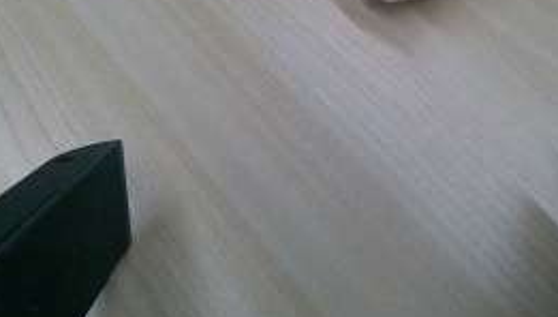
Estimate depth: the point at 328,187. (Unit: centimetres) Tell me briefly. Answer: The z-distance from the camera to the point at 328,187 is 10.1 cm.
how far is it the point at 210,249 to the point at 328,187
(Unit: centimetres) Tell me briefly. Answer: Straight-line distance, the point at 210,249 to the point at 328,187: 2.8 cm.
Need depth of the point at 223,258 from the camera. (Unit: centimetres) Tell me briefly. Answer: The camera sees the point at 223,258 at a depth of 9.7 cm.
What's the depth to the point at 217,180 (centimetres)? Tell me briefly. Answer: Looking through the camera, the point at 217,180 is about 10.3 cm away.
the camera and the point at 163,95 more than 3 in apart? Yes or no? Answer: yes
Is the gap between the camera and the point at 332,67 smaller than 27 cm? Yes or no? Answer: yes
